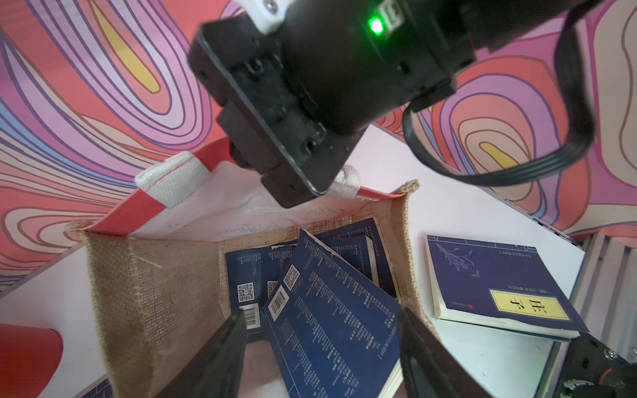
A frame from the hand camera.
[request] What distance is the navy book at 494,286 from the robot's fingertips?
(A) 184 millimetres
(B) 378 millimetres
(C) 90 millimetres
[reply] B
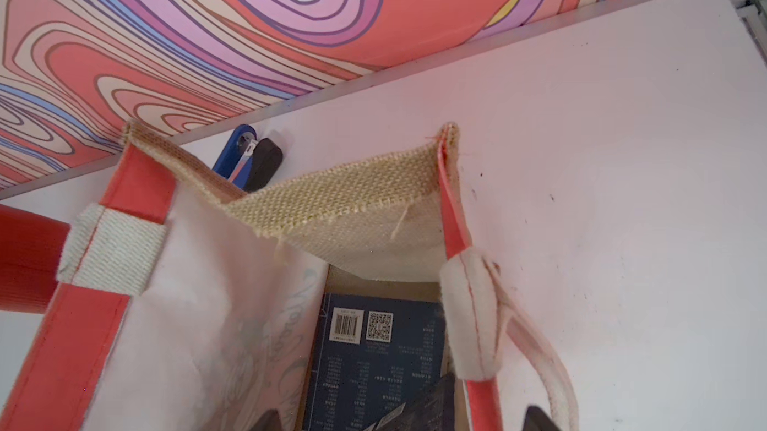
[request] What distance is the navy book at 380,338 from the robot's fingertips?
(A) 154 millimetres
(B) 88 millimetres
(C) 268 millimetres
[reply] C
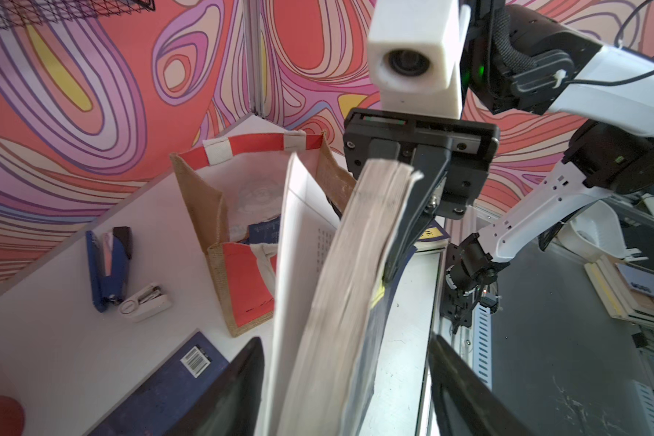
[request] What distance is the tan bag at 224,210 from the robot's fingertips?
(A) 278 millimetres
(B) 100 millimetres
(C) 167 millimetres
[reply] A
